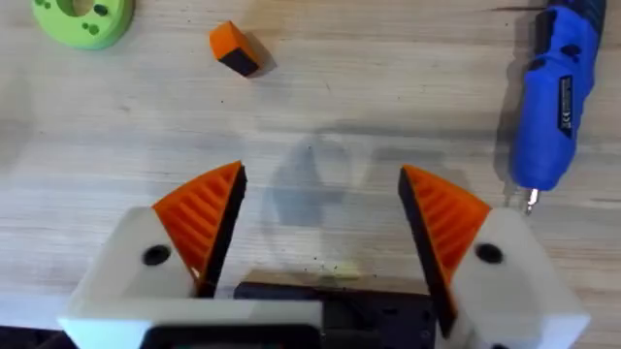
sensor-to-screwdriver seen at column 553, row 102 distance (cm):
29.0
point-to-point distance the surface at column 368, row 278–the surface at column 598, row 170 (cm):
23.9
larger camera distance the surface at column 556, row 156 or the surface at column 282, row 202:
surface at column 282, row 202
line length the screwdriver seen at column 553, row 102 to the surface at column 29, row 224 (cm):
51.1
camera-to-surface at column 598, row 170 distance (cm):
33.3
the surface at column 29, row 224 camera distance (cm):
36.9
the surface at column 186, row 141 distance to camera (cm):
35.2
